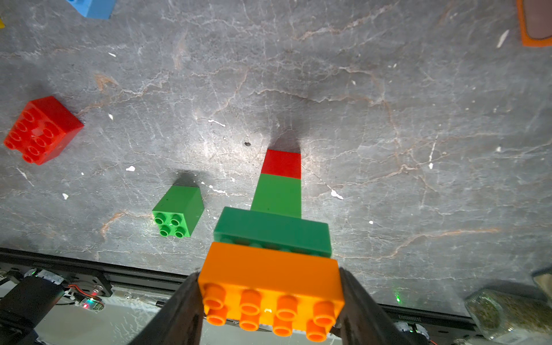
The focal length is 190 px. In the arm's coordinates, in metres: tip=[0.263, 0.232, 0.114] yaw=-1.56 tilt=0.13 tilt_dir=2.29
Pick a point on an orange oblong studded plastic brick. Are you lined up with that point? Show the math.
Orange oblong studded plastic brick: pixel (268, 277)
Spot straight below the gripper: (271, 282)
Error right in the picture ≈ -0.001 m
Error up in the picture ≈ 0.011 m
Picture right, in the arm's axes = (cos(yaw), sin(yaw)) = (cos(-1.56), sin(-1.56)) = (0.011, -1.000)
Picture up, in the arm's axes = (-sin(yaw), cos(yaw)) = (1.000, 0.011)
Move = error right * picture right + error up * picture up = -0.001 * (0.011, -1.000) + 0.011 * (1.000, 0.011) = (0.011, 0.001) m
Target = tip + move = (0.263, 0.232) + (0.011, 0.001) = (0.274, 0.233) m
Distance to move = sqrt(0.011^2 + 0.001^2) = 0.011 m
Lined up (within 0.02 m)? 0.011 < 0.02, so yes
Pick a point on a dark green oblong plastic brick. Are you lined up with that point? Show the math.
Dark green oblong plastic brick: pixel (271, 231)
Spot straight below the gripper: (271, 282)
Error right in the picture ≈ -0.002 m
Error up in the picture ≈ 0.012 m
Picture right, in the arm's axes = (cos(yaw), sin(yaw)) = (cos(-1.56), sin(-1.56)) = (0.011, -1.000)
Picture up, in the arm's axes = (-sin(yaw), cos(yaw)) = (1.000, 0.011)
Move = error right * picture right + error up * picture up = -0.002 * (0.011, -1.000) + 0.012 * (1.000, 0.011) = (0.012, 0.002) m
Target = tip + move = (0.263, 0.232) + (0.012, 0.002) = (0.275, 0.234) m
Distance to move = sqrt(0.012^2 + 0.002^2) = 0.012 m
Lined up (within 0.02 m)? 0.012 < 0.02, so yes
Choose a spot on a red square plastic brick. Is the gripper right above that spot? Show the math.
Red square plastic brick: pixel (282, 162)
Spot straight below the gripper: (271, 282)
Error right in the picture ≈ -0.001 m
Error up in the picture ≈ 0.013 m
Picture right, in the arm's axes = (cos(yaw), sin(yaw)) = (cos(-1.56), sin(-1.56)) = (0.011, -1.000)
Picture up, in the arm's axes = (-sin(yaw), cos(yaw)) = (1.000, 0.011)
Move = error right * picture right + error up * picture up = -0.001 * (0.011, -1.000) + 0.013 * (1.000, 0.011) = (0.013, 0.001) m
Target = tip + move = (0.263, 0.232) + (0.013, 0.001) = (0.276, 0.233) m
Distance to move = sqrt(0.013^2 + 0.001^2) = 0.013 m
Lined up (within 0.02 m)? 0.013 < 0.02, so yes
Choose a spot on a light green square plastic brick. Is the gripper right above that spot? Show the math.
Light green square plastic brick: pixel (277, 194)
Spot straight below the gripper: (271, 282)
Error right in the picture ≈ -0.001 m
Error up in the picture ≈ 0.010 m
Picture right, in the arm's axes = (cos(yaw), sin(yaw)) = (cos(-1.56), sin(-1.56)) = (0.011, -1.000)
Picture up, in the arm's axes = (-sin(yaw), cos(yaw)) = (1.000, 0.011)
Move = error right * picture right + error up * picture up = -0.001 * (0.011, -1.000) + 0.010 * (1.000, 0.011) = (0.010, 0.001) m
Target = tip + move = (0.263, 0.232) + (0.010, 0.001) = (0.273, 0.233) m
Distance to move = sqrt(0.010^2 + 0.001^2) = 0.010 m
Lined up (within 0.02 m)? 0.010 < 0.02, so yes
